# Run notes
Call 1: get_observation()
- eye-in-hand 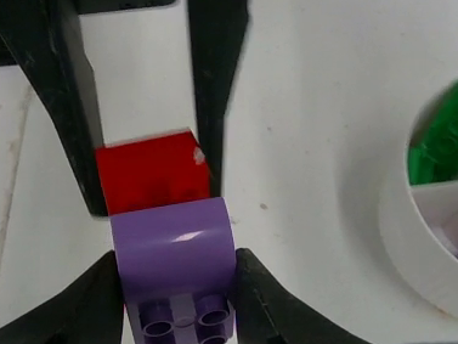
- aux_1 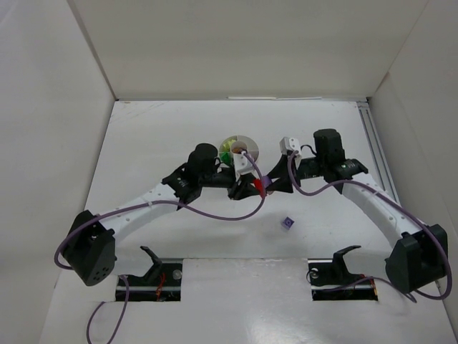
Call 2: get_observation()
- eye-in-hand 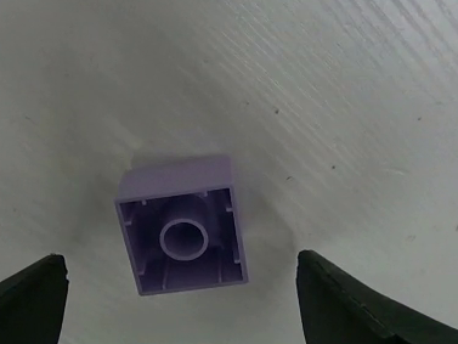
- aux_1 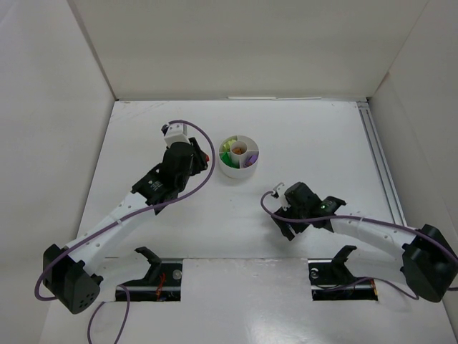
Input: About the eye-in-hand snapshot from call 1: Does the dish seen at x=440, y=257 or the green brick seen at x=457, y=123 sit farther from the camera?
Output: the green brick
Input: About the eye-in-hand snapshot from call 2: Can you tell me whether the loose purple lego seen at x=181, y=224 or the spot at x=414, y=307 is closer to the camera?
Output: the loose purple lego seen at x=181, y=224
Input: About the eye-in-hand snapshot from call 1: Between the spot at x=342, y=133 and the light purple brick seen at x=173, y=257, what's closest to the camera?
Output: the light purple brick seen at x=173, y=257
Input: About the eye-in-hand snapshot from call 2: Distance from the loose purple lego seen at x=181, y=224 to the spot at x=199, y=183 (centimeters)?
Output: roughly 1.7cm
